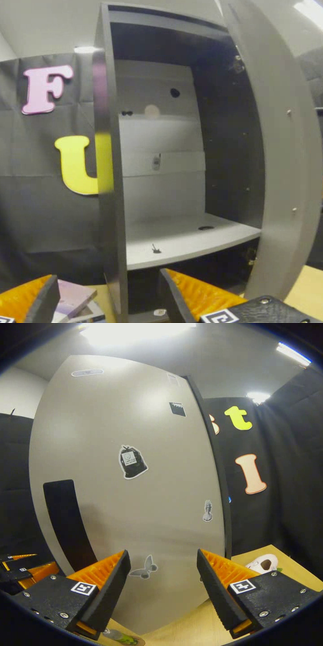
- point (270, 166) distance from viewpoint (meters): 0.441
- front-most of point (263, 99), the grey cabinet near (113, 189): grey cabinet near (113, 189)
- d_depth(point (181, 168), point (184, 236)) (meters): 0.201
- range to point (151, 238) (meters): 0.476
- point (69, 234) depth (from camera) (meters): 0.749
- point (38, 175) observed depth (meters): 0.757
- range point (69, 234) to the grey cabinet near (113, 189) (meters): 0.609
